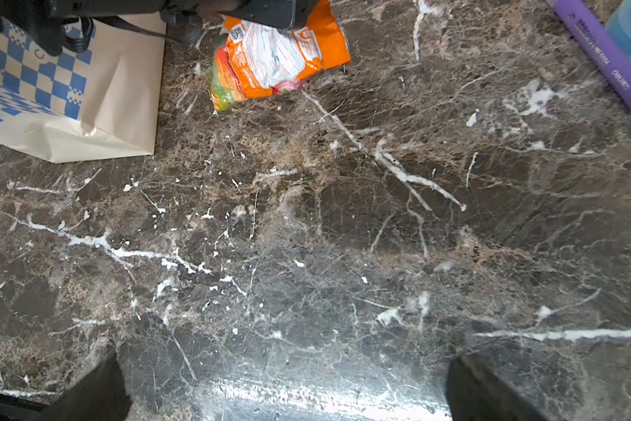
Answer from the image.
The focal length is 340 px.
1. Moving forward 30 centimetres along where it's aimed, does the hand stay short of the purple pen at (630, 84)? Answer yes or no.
no
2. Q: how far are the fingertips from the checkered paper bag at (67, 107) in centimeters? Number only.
28.0
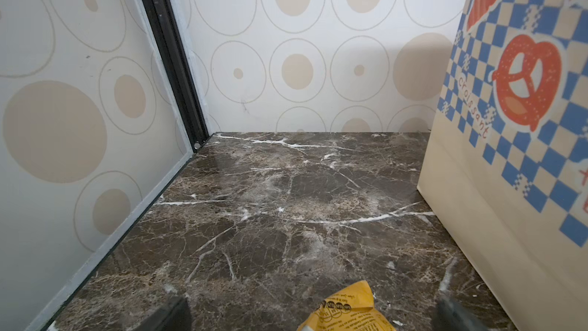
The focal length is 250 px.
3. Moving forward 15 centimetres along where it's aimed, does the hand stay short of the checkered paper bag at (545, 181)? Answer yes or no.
no
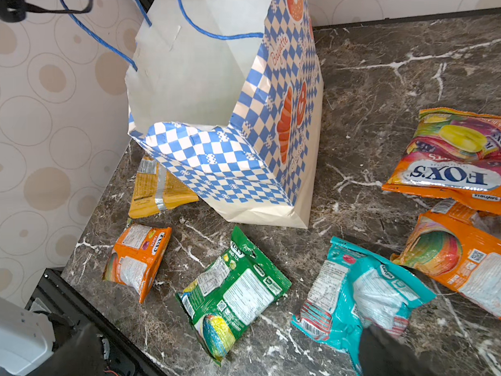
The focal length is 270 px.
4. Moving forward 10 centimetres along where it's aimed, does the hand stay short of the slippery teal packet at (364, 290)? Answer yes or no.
yes
